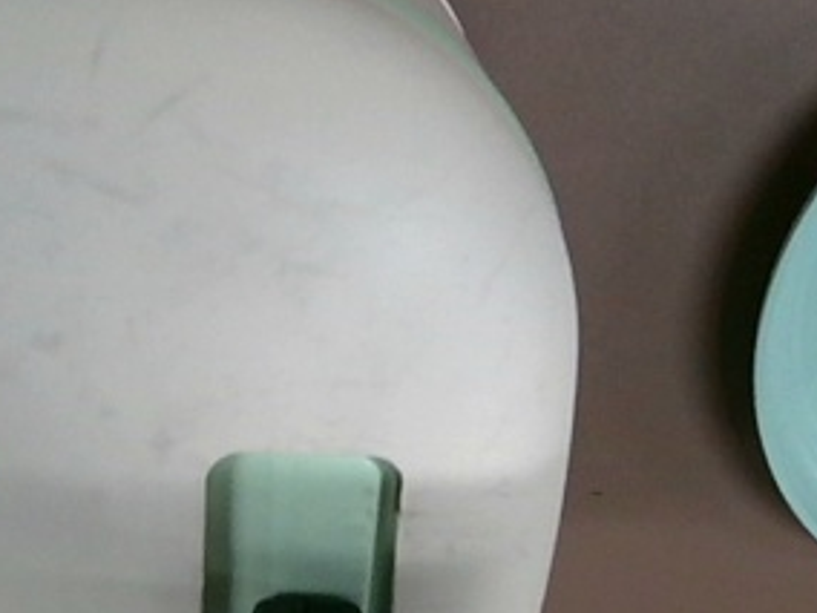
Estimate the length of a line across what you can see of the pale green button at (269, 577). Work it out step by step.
Physical span ≈ 2.6 cm
Edges: (202, 577), (392, 577)
Span in pixels = 392 − 202 = 190 px
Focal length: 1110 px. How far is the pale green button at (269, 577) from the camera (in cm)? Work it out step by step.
Depth = focal length × physical span ÷ span in pixels = 1110 × 2.6 ÷ 190 = 15.2 cm
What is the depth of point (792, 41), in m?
0.310
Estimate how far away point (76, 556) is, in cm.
14.7
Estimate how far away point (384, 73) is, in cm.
13.9
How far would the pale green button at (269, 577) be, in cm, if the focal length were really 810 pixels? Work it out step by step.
Depth = focal length × physical span ÷ span in pixels = 810 × 2.6 ÷ 190 = 11.1 cm
